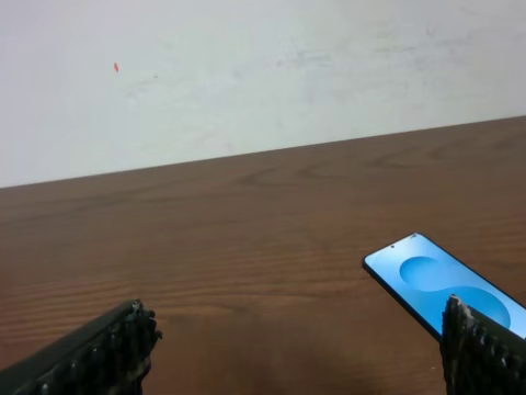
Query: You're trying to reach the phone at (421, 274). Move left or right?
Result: Right
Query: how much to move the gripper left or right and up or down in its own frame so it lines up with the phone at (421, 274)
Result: Right by 0.110m, down by 0.133m
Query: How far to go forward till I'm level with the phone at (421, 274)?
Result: 0.189m
